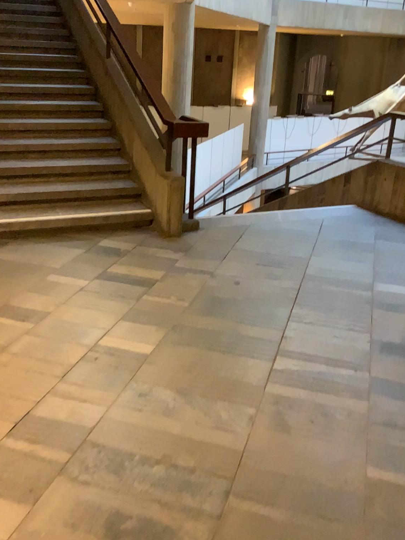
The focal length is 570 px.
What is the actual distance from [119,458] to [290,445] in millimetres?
675

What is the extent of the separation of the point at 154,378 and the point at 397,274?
2239 mm

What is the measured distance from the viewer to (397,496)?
2085 millimetres

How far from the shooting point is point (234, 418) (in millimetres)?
2450

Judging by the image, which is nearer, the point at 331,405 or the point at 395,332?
the point at 331,405

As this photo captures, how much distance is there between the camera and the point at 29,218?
447 centimetres

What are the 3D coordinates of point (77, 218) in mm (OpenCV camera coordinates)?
(-1028, -425, 4629)

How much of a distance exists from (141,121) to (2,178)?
1.27 meters

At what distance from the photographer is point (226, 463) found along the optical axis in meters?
2.18

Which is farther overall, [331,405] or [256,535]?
[331,405]

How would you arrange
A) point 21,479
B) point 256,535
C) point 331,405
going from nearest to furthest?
point 256,535 < point 21,479 < point 331,405

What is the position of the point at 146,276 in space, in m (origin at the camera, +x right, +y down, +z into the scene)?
(-0.38, 0.05, 3.85)

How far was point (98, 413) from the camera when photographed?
95.4 inches

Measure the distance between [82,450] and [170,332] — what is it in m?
1.04

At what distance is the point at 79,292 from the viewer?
140 inches

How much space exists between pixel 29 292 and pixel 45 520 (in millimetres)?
1851

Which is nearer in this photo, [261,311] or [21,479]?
[21,479]

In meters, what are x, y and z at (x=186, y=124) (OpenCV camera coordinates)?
(-0.12, -1.15, 4.44)

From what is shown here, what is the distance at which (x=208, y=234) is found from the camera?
4729 mm

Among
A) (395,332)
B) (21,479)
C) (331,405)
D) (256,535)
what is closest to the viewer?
(256,535)

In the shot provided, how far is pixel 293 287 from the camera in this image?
3844mm

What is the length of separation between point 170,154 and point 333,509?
3.27 metres

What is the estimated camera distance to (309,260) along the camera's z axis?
171 inches
